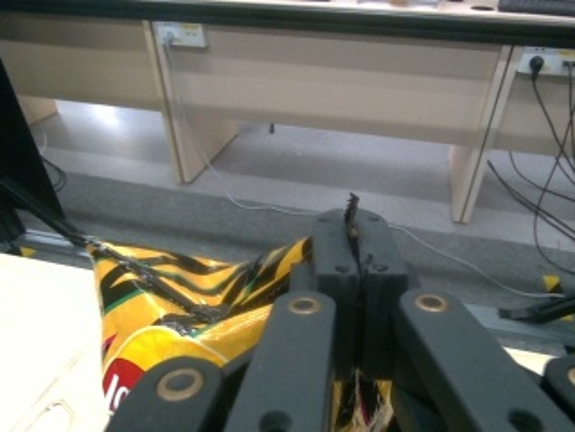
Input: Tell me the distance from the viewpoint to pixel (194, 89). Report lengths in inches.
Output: approximately 57.3 inches
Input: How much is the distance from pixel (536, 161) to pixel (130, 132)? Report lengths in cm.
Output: approximately 203.5 centimeters
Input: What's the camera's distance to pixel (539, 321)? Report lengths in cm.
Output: approximately 105.7 centimeters
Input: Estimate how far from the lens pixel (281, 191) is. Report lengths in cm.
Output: approximately 165.7 centimeters
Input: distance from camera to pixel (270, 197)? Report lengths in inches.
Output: approximately 64.0 inches
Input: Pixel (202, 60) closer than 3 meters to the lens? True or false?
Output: true
